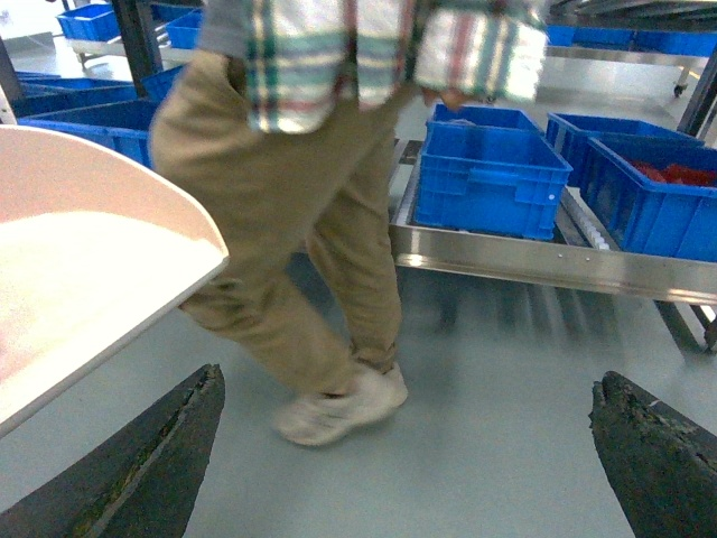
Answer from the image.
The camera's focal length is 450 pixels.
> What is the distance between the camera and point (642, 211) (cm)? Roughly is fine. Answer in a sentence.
From the viewpoint of this photo, point (642, 211) is 93 cm away.
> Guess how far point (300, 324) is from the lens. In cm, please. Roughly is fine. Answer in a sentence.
Point (300, 324) lies at roughly 76 cm from the camera.
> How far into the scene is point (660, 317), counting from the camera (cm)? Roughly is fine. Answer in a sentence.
Measured from the camera, point (660, 317) is 133 cm away.
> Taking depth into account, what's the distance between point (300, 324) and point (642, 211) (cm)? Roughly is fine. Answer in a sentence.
The direct distance between point (300, 324) and point (642, 211) works out to 74 cm.
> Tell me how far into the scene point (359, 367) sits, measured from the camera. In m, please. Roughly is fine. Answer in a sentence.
From the viewpoint of this photo, point (359, 367) is 0.99 m away.
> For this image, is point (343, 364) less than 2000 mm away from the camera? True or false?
true
